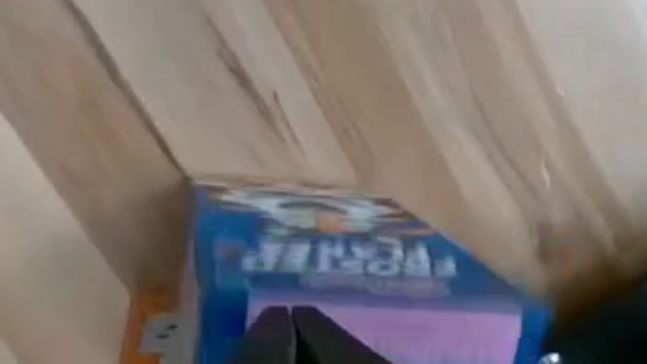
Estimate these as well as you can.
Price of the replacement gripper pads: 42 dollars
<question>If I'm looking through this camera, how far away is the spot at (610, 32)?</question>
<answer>25 centimetres.</answer>
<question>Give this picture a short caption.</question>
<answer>A blue box with upside-down lettering against a wood-grain surface.</answer>
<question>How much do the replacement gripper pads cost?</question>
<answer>42 dollars</answer>
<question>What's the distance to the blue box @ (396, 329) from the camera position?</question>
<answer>12 centimetres.</answer>
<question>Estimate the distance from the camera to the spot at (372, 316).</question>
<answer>11 centimetres.</answer>
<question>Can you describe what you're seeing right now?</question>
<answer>I see a blurry view of a blue box with upside-down white lettering and a pink panel, next to something orange on a wood-grain surface, with dark gripper tips at the bottom edge.</answer>
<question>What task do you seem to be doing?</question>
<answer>Probably reaching for or handling a box</answer>
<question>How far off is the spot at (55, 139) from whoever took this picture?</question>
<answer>21 centimetres.</answer>
